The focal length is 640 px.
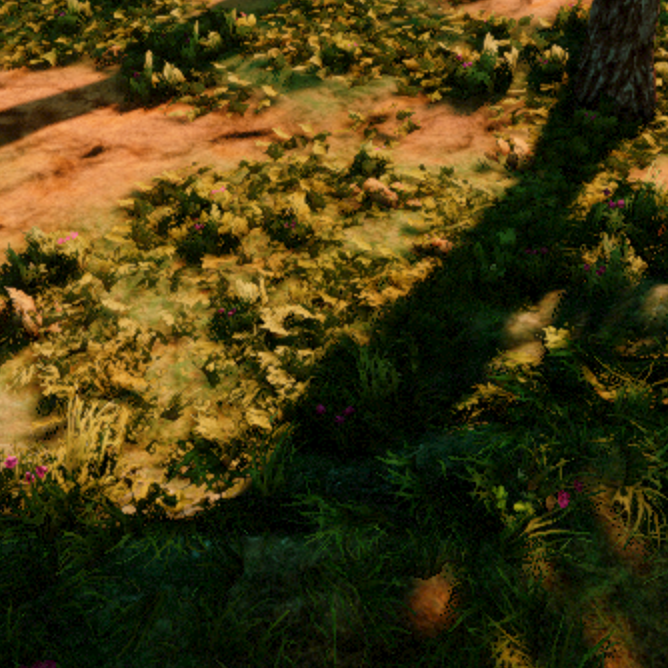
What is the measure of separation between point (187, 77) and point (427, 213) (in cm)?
420

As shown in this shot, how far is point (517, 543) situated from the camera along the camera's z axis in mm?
2229

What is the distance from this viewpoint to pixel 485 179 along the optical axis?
5935 millimetres

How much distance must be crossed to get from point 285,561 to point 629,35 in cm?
600

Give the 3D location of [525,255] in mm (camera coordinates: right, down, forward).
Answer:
(1411, -611, 4702)

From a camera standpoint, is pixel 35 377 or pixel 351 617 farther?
pixel 35 377

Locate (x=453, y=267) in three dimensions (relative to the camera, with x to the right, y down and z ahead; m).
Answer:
(0.92, -0.55, 4.95)

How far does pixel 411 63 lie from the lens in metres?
7.51

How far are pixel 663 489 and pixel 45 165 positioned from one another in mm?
6265

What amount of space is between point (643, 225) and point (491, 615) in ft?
11.0

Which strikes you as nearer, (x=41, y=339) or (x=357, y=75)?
(x=41, y=339)

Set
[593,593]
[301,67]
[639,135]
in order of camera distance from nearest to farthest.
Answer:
1. [593,593]
2. [639,135]
3. [301,67]

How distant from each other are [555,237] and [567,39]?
12.7 ft

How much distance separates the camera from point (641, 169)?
5803 mm

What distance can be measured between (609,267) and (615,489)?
1.94 metres

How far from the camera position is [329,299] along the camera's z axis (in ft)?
15.6

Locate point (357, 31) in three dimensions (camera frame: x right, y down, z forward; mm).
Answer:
(312, -4087, 8006)

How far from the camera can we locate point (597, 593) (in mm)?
2192

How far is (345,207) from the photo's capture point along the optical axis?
5734 millimetres

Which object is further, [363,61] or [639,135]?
[363,61]

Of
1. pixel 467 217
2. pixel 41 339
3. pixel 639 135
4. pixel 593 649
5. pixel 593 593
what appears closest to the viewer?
pixel 593 649

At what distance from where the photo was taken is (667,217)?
4.65 meters

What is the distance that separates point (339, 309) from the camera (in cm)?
460
